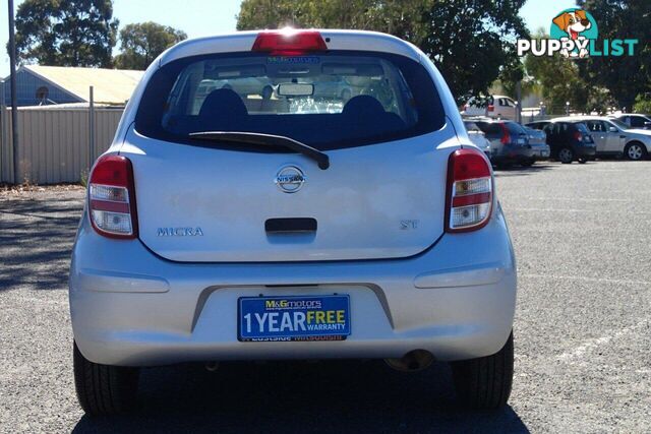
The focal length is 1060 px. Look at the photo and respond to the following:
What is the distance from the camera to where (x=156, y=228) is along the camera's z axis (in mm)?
4125

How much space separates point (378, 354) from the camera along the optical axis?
13.5ft

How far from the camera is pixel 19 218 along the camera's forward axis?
14.2 m

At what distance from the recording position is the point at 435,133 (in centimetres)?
425

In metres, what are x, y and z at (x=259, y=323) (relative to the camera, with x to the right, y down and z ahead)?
(-0.25, 0.41, 4.05)

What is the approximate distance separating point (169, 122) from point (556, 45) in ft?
148

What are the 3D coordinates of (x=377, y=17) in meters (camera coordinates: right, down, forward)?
(1.63, -6.20, 33.06)

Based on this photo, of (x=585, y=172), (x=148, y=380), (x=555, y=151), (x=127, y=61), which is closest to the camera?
(x=148, y=380)

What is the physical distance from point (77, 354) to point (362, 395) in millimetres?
1358

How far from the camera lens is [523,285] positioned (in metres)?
8.23

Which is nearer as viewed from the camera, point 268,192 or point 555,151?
point 268,192

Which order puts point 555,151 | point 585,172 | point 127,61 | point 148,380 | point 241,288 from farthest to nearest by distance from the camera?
point 127,61, point 555,151, point 585,172, point 148,380, point 241,288

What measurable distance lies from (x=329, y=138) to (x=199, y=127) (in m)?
0.53

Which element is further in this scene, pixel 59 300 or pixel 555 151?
pixel 555 151

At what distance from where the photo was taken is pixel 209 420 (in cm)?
461

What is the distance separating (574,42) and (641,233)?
37.3 m

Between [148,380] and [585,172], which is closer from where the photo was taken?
[148,380]

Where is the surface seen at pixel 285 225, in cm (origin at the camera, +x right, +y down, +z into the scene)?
(-16, 3, 412)

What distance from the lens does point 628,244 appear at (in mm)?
10766

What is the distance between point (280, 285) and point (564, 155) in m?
29.0

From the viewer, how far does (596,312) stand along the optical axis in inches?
275

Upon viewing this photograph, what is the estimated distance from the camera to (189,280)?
4.02m

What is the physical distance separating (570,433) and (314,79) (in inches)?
76.2
